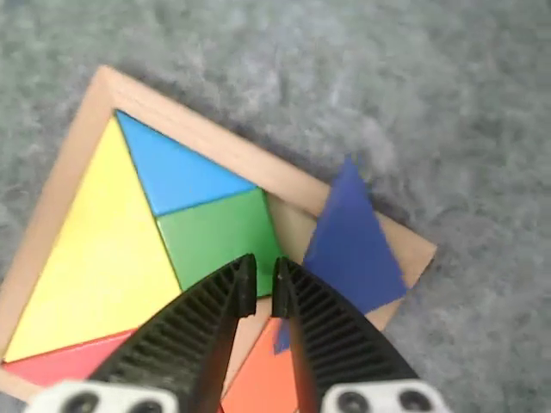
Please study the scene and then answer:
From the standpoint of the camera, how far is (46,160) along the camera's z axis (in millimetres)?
133

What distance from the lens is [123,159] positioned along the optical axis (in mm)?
124

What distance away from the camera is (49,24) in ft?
0.405

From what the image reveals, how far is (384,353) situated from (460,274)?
7.0cm

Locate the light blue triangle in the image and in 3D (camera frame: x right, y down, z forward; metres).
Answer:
(176, 176), at (-0.030, -0.008, 0.124)

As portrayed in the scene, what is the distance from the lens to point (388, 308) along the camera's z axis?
0.133 m

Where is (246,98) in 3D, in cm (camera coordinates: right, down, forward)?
(-0.8, -3.4, 12.7)

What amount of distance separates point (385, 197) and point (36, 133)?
11.9 cm

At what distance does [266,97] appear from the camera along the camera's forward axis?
0.417 ft

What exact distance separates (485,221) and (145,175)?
11.6cm

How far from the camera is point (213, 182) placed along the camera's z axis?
0.409 feet

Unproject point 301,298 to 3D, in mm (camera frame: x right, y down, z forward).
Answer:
(8, 26, 106)

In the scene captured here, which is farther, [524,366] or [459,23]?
[524,366]

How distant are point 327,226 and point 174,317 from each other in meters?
0.054

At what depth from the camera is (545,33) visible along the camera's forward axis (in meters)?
0.121

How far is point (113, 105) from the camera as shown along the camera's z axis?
12.1 centimetres

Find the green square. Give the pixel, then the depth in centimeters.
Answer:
(216, 231), 12.8 centimeters

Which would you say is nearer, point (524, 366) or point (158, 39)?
point (158, 39)
